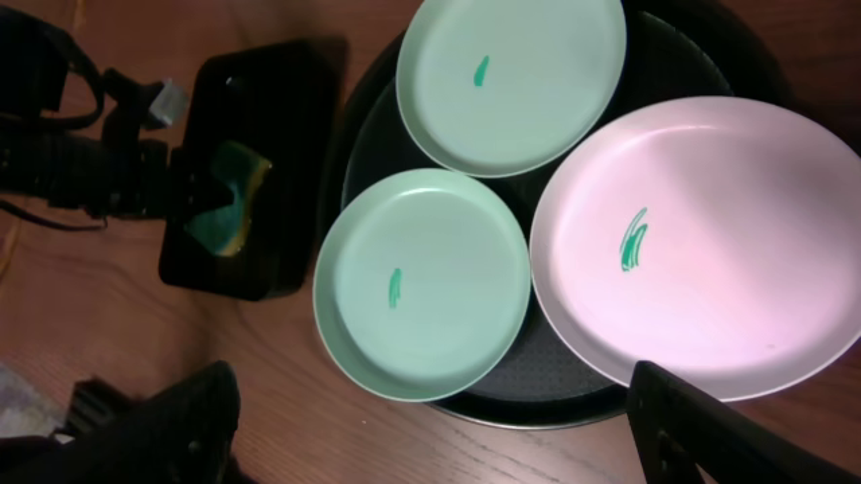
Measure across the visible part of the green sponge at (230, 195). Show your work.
Physical size ~ 11.5 cm
Edges: (208, 250), (250, 149)
Size in the image = sqrt((250 - 208)**2 + (250 - 149)**2) = 109 px
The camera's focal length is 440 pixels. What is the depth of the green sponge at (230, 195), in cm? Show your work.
Depth = focal length * physical size / size in the image = 440 * 11.5 / 109 = 46.4 cm
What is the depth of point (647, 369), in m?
0.088
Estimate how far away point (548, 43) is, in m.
0.341
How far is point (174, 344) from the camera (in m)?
0.519
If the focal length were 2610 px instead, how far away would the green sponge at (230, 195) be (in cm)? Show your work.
Depth = focal length * physical size / size in the image = 2610 * 11.5 / 109 = 275.4 cm
